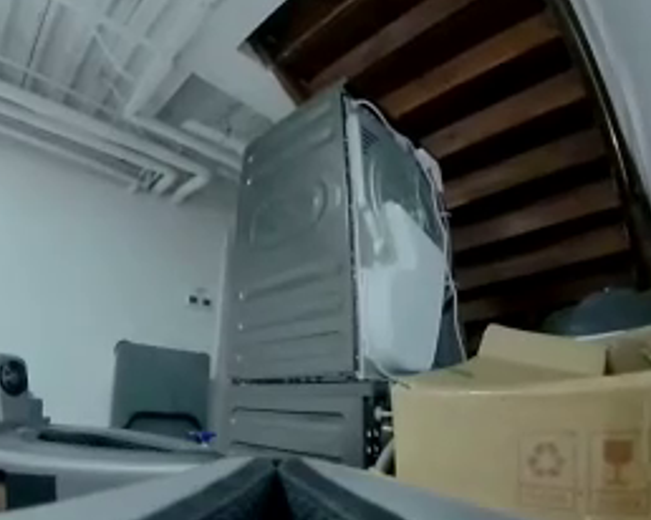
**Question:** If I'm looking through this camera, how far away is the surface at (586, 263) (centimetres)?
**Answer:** Around 202.4 cm

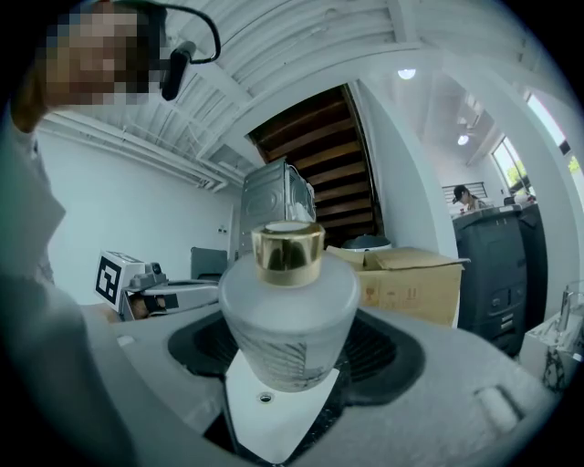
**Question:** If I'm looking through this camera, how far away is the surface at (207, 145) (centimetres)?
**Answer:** Around 143.9 cm

